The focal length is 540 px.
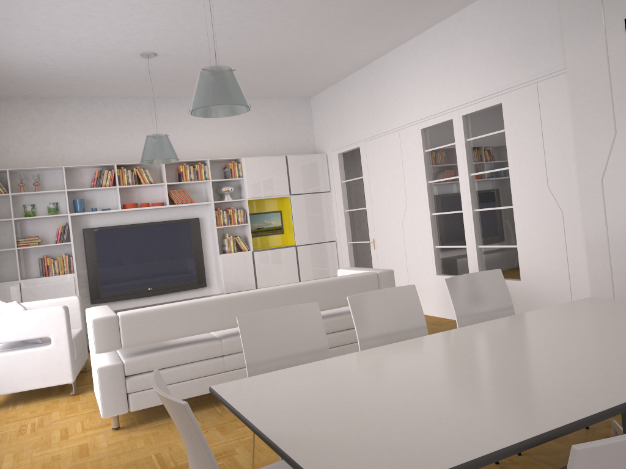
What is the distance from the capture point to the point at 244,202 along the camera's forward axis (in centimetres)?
853

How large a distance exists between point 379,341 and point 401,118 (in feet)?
15.0

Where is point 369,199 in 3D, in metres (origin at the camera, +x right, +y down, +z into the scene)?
(0.84, -0.35, 8.00)

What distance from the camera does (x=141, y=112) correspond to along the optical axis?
8.18 metres

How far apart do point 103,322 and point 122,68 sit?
12.8ft

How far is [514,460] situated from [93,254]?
6.39m

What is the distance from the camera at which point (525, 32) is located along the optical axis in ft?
17.0

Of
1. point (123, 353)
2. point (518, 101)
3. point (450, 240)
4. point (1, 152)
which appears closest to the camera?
point (123, 353)

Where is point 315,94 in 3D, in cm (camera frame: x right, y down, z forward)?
(5, -218, 921)

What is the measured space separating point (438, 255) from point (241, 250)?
327 centimetres

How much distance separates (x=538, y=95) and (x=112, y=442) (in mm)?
4671

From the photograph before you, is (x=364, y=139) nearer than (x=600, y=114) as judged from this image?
No

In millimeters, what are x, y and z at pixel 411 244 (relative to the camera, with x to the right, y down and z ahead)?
(1303, 285, 7197)

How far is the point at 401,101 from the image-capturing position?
23.2 ft

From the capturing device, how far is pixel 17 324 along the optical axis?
16.0ft

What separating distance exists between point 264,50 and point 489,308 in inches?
174

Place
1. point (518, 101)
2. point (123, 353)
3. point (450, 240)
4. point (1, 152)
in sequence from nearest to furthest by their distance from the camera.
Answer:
point (123, 353) → point (518, 101) → point (450, 240) → point (1, 152)

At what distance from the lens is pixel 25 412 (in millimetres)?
4678

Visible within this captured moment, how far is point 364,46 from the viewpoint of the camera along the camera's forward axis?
269 inches

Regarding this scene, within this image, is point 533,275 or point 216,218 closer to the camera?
point 533,275

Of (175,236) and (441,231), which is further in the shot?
(175,236)

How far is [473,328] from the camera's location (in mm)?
2863

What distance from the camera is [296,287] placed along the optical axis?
15.0 feet
